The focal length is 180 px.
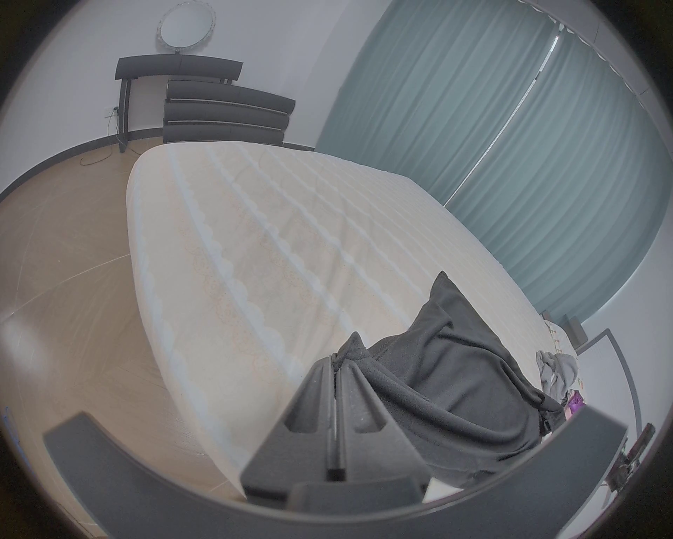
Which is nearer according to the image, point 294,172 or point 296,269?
point 296,269

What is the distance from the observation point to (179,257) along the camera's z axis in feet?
0.484

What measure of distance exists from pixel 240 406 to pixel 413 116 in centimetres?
196.9

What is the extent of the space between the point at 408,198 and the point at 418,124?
115.7 cm

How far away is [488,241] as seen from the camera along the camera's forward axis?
1.205 m

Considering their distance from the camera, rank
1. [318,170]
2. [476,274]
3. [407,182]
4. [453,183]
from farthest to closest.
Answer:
1. [453,183]
2. [407,182]
3. [476,274]
4. [318,170]

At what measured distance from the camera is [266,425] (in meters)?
0.101

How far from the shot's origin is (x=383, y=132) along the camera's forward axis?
144.5cm

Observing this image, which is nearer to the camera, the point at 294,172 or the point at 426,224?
the point at 294,172

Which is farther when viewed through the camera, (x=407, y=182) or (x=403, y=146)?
(x=403, y=146)

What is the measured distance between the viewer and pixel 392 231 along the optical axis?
38.7 centimetres

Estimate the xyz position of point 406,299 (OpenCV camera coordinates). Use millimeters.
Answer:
(104, 44, 256)

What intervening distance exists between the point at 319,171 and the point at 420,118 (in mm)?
1491

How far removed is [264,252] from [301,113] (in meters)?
2.146

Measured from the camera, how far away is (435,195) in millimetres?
1375

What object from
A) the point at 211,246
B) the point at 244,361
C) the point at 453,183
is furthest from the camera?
the point at 453,183

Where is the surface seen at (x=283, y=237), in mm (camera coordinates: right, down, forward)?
(-67, -42, 228)

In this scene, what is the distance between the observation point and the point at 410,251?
362 millimetres

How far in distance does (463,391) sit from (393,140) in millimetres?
1874

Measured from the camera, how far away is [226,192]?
9.19 inches

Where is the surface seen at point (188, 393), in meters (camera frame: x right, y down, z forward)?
(-0.110, 0.092, 0.094)

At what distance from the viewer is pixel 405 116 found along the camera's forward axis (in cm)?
125.9
